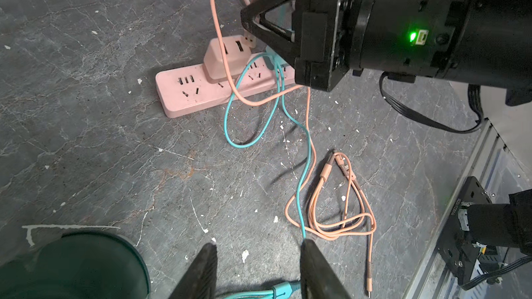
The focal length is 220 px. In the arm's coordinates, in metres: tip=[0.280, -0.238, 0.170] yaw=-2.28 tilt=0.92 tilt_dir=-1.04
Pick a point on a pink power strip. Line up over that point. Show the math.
Pink power strip: at (187, 93)
Going straight down, the gripper lands at: (199, 238)
Gap right in the picture ≈ -0.031 m
Gap up in the picture ≈ 0.137 m
Picture right, in the arm's axes = (cos(yaw), sin(yaw)) = (cos(-2.28), sin(-2.28)) = (-0.651, -0.759)
Picture up, in the arm's axes = (-sin(yaw), cos(yaw)) = (0.759, -0.651)
Move = gap right × picture right + gap up × picture up = -0.031 × (-0.651, -0.759) + 0.137 × (0.759, -0.651) = (0.124, -0.066) m
Target = tip + move = (0.280, -0.238) + (0.124, -0.066) = (0.404, -0.304) m
Length of the move = √(0.124² + (-0.066)²) = 0.140 m
Lined up before the move (within 0.02 m)? 0.140 ≥ 0.02, so no
